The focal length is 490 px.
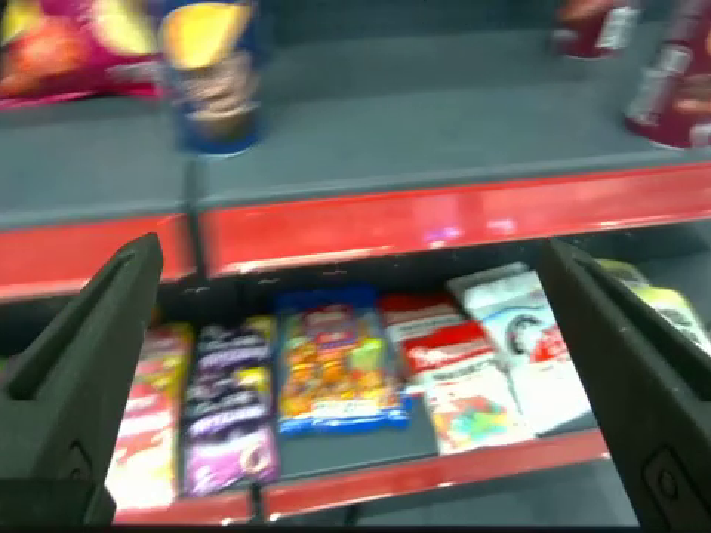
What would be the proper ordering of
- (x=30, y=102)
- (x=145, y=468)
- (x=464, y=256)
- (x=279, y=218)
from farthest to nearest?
1. (x=464, y=256)
2. (x=145, y=468)
3. (x=30, y=102)
4. (x=279, y=218)

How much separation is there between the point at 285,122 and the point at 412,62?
0.586 ft

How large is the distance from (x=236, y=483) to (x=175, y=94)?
1.453 feet

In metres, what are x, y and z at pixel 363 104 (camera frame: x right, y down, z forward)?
(0.007, -0.138, 0.419)

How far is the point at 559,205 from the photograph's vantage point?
13.43 inches

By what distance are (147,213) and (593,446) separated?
2.144 ft

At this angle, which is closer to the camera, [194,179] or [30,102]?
[194,179]

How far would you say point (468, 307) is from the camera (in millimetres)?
733

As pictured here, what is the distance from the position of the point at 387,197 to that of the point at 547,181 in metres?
0.109

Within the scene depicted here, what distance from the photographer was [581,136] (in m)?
0.371

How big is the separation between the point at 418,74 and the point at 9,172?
35.6 cm

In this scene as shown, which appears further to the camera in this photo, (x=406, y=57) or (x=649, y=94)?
(x=406, y=57)

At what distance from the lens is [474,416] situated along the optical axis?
645mm

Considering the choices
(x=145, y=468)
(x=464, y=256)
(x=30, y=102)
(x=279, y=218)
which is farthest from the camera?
(x=464, y=256)

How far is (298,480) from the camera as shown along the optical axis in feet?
1.901

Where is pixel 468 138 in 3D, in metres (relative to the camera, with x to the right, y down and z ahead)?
(0.083, -0.095, 0.369)

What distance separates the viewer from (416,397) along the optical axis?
2.200ft

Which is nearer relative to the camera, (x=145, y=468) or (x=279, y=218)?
(x=279, y=218)

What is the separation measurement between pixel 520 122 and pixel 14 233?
365 mm

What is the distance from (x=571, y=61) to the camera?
0.504 meters

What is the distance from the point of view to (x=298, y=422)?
60.5cm

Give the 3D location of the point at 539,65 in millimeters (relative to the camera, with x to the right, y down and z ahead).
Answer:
(179, -196, 492)

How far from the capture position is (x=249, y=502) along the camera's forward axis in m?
0.570
